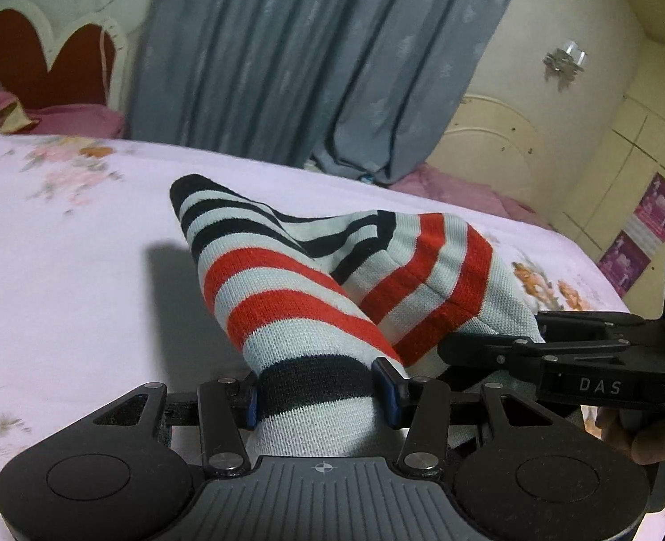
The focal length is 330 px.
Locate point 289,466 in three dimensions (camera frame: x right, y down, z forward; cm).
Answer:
(-0.9, 4.0, 6.0)

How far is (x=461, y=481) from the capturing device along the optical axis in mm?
52

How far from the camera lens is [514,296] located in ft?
0.655

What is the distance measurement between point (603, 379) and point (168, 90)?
1.563 m

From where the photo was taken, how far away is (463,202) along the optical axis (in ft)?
5.335

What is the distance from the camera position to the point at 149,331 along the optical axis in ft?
0.747

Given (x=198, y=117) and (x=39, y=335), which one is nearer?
(x=39, y=335)

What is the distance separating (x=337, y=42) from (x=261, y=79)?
380 millimetres

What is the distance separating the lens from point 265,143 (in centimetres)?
149.2

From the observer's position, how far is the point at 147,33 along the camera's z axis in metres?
0.962

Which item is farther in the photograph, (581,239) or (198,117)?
(581,239)

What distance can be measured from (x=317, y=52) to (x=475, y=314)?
58.41 inches

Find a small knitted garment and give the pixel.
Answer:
[306, 280]

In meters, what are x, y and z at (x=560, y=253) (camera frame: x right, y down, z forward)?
(0.652, -0.055, 0.796)

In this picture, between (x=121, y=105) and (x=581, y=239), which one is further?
(x=581, y=239)

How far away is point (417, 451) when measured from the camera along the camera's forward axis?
64 mm

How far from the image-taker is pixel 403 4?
1.132 meters

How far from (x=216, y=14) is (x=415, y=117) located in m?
1.069

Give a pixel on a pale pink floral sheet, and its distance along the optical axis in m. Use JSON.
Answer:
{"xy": [57, 266], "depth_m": 0.226}
